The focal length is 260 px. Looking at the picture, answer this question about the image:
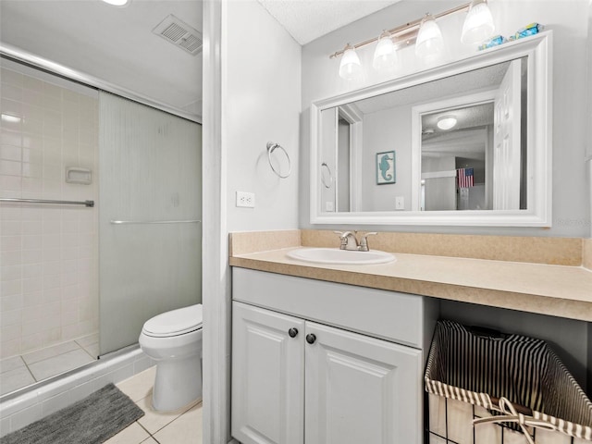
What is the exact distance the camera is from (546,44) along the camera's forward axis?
3.37 feet

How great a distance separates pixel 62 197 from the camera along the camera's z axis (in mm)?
2150

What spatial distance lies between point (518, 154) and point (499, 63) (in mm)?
416

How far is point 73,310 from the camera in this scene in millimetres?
2211

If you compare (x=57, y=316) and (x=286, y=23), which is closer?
(x=286, y=23)

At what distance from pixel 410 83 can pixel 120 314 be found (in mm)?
2370

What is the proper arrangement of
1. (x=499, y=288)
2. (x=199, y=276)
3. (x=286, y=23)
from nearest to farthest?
1. (x=499, y=288)
2. (x=286, y=23)
3. (x=199, y=276)

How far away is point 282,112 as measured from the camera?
1.57 m

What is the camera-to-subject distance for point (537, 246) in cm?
105

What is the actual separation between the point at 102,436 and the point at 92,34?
2.22 metres

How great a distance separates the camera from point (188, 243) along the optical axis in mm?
2279

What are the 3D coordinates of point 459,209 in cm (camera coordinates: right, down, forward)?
(78, -6, 123)

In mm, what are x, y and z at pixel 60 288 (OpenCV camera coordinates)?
(-1975, 555, 2152)

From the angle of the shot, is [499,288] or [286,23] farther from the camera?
[286,23]

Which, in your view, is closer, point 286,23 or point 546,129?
point 546,129

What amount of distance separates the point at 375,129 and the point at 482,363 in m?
1.22

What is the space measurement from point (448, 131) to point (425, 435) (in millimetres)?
1240

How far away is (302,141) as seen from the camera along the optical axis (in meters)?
1.71

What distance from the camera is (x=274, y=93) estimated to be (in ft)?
4.93

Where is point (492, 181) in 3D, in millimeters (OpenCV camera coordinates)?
(887, -182, 1158)

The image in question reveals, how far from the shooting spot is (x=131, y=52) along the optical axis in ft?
5.69

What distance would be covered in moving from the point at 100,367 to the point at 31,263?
3.67 feet

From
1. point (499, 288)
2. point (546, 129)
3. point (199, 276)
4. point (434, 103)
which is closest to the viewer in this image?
point (499, 288)
